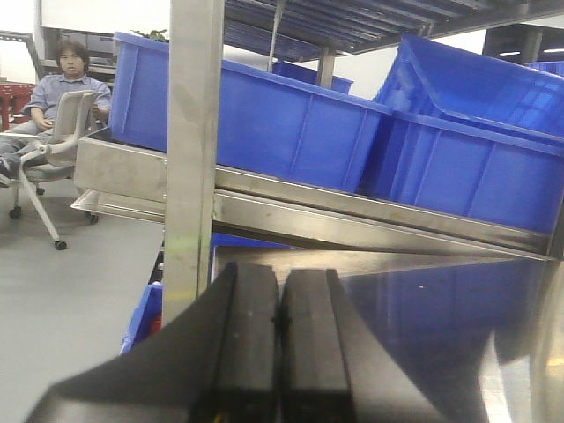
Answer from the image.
(1) So which is further, the spot at (x=504, y=64) or the spot at (x=251, y=225)? Answer in a sentence.
Solution: Between the spot at (x=504, y=64) and the spot at (x=251, y=225), the object deeper in the scene is the spot at (x=504, y=64).
(2) So which is further, the spot at (x=411, y=372) or the spot at (x=445, y=211)? Answer in a sentence.
Solution: Between the spot at (x=411, y=372) and the spot at (x=445, y=211), the object deeper in the scene is the spot at (x=445, y=211).
(3) So which is further, the spot at (x=389, y=387) or the spot at (x=58, y=322)? Answer in a sentence.
Solution: Between the spot at (x=389, y=387) and the spot at (x=58, y=322), the object deeper in the scene is the spot at (x=58, y=322).
(4) Find the distance between the spot at (x=411, y=372) and the spot at (x=144, y=52). (in inches) Answer in a sentence.
Solution: The distance from the spot at (x=411, y=372) to the spot at (x=144, y=52) is 23.5 inches.
(5) How far is the spot at (x=144, y=52) from me, looking through this camera? (in inches) Answer in a sentence.
Solution: Measured from the camera, the spot at (x=144, y=52) is 27.7 inches away.
(6) Find the distance between the spot at (x=445, y=211) and the spot at (x=389, y=387). (in inches) Answer in a sentence.
Solution: The spot at (x=445, y=211) and the spot at (x=389, y=387) are 28.4 inches apart.
(7) The spot at (x=58, y=322) and the spot at (x=251, y=225): distance? (in inches) Answer in a sentence.
Solution: From the spot at (x=58, y=322) to the spot at (x=251, y=225) it is 57.6 inches.
